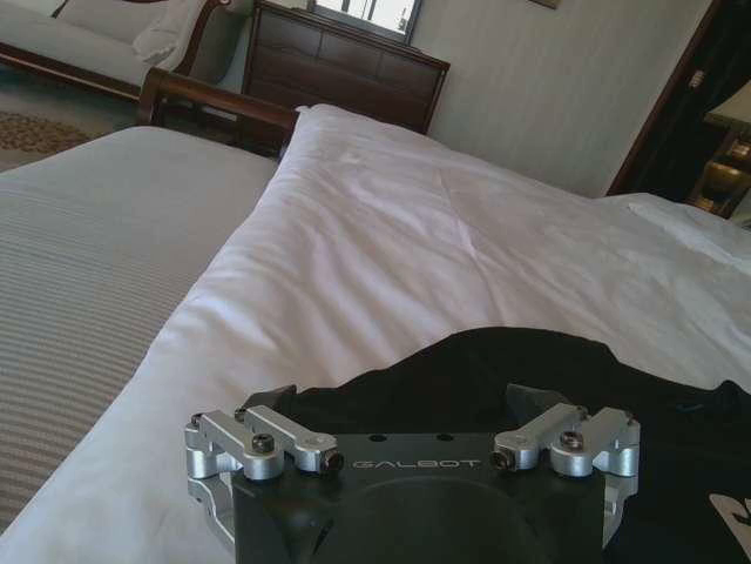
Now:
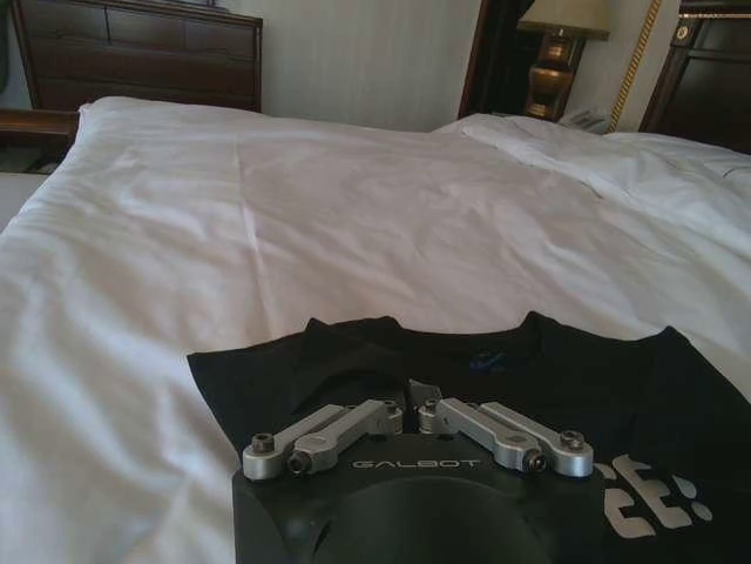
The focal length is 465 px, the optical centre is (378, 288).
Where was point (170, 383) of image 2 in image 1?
[432, 335]
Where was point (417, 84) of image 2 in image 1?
[574, 151]
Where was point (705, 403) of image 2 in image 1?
out of view
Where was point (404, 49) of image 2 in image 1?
[571, 117]
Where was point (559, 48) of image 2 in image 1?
[746, 148]
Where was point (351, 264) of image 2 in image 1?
[552, 292]
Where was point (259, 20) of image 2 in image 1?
[447, 64]
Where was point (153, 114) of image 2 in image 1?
[363, 126]
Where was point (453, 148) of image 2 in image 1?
[622, 219]
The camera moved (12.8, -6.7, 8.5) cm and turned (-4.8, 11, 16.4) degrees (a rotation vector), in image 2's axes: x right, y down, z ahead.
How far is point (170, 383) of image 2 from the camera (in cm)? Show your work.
In image 1: (432, 335)
Lens distortion: small
Corrected for the turn = (432, 335) rotated by (4.8, -11, -16.4) degrees = (349, 292)
Parallax in x = 349 - 170 = 179 px
Pixels from centre = 349 - 378 = -29 px
Depth = (focal length * move right - pixels from centre * move ahead) / parallax = (465 * 12.8 - (-29) * 8.5) / 179 = (5952 - (-246.5)) / 179 = 6198.5 / 179 = 34.6 cm
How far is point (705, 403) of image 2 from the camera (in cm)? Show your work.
In image 1: out of view, so can't triangulate
Depth by eye ~ 38.2 cm
